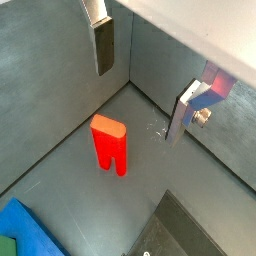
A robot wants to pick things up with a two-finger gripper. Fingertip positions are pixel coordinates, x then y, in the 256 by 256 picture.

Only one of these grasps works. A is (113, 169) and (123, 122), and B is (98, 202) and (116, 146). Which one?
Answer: A

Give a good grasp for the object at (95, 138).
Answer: [[93, 164], [123, 120]]

